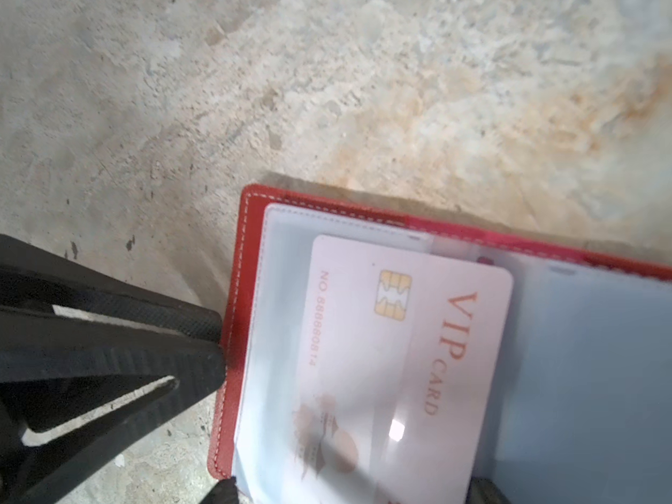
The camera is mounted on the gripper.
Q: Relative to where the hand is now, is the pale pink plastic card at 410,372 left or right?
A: I'd say right.
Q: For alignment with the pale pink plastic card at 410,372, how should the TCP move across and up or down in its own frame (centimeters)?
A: Go 1.7 cm right and 2.6 cm up.
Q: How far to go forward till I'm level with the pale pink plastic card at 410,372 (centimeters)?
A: That'd be 1.7 cm.
